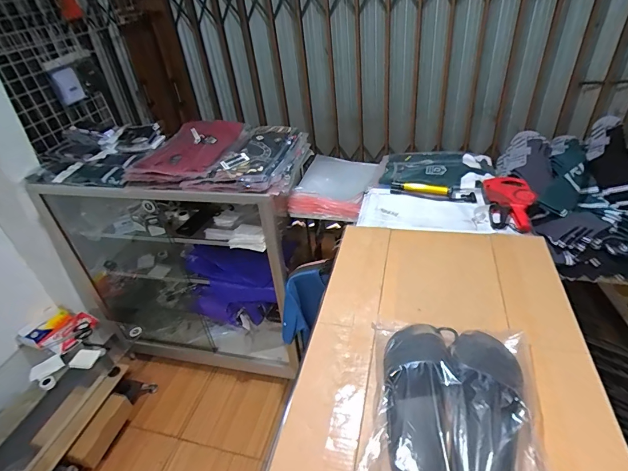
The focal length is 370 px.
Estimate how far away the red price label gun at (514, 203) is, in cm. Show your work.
Edges: (481, 183), (531, 229)
True size ≈ 19.3 cm
Size in pixels = √((531 - 481)² + (229 - 183)²) = 68 px
Depth = focal length × true size / size in pixels = 370 × 19.3 / 68 = 105.0 cm
